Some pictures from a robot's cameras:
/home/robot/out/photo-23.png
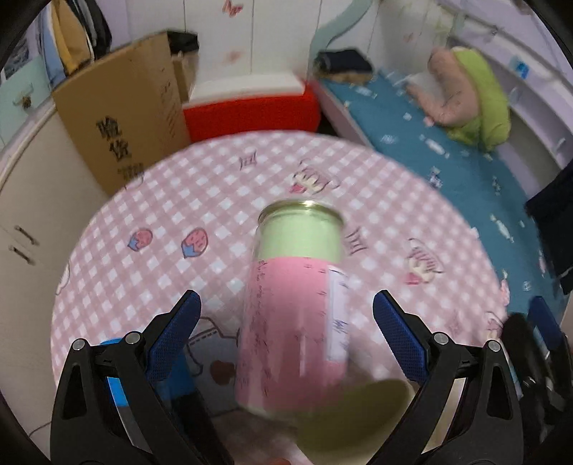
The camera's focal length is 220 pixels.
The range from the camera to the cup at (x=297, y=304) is 11 centimetres.
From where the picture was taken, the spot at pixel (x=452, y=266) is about 19 centimetres away.
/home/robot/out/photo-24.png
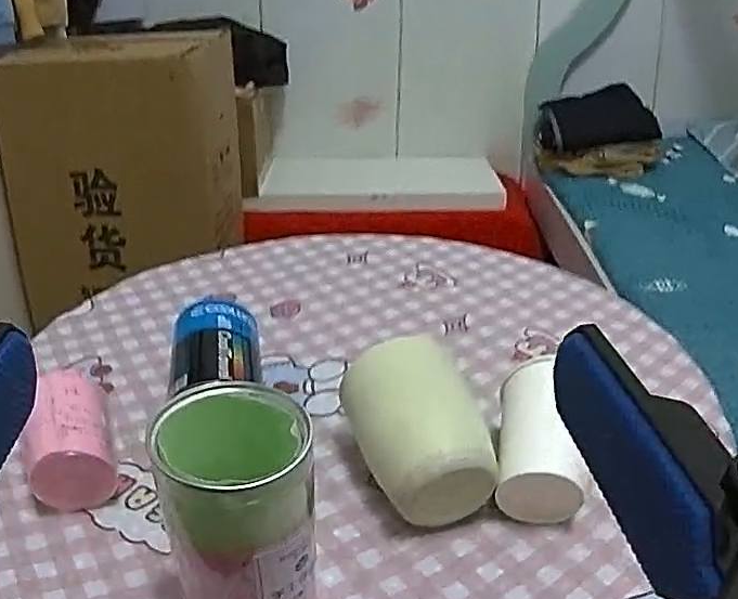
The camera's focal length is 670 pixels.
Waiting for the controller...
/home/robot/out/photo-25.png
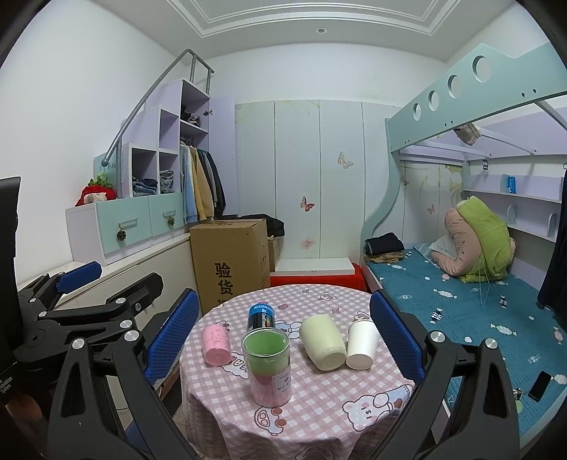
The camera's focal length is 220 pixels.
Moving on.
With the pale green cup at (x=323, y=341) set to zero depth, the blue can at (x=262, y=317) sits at 9 centimetres.
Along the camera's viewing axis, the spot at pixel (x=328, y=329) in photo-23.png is 10 centimetres out.
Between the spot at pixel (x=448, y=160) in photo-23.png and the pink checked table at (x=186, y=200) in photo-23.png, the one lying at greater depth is the spot at pixel (x=448, y=160) in photo-23.png.
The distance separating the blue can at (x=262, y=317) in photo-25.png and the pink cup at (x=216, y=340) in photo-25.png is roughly 12 centimetres.
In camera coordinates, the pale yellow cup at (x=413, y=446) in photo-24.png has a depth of 37 centimetres.
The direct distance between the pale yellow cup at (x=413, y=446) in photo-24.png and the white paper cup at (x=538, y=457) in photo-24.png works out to 7 centimetres.
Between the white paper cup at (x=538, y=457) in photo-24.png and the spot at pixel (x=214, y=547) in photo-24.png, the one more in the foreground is the spot at pixel (x=214, y=547) in photo-24.png.
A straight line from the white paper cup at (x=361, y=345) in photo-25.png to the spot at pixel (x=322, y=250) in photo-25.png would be 162 centimetres long.
